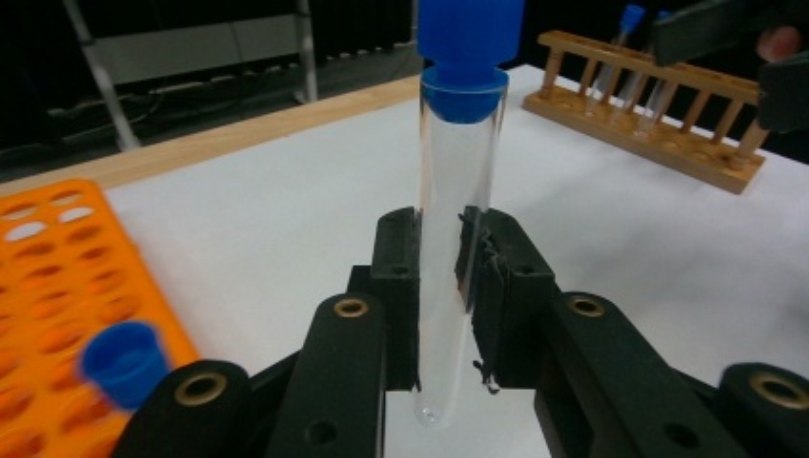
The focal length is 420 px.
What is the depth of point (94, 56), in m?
1.310
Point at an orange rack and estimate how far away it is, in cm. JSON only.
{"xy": [77, 285], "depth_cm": 19.9}
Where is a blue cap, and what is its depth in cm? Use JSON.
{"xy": [124, 365], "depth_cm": 9.4}
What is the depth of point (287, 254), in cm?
29.0
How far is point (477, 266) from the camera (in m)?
0.078
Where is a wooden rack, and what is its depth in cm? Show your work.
Location: (724, 165)
Endpoints: (544, 84), (761, 141)
Size in the image = sqrt((761 - 544)^2 + (141 - 84)^2) = 224 px
True size ≈ 21.8 cm
Depth = focal length * true size / size in the image = 420 * 21.8 / 224 = 40.9 cm
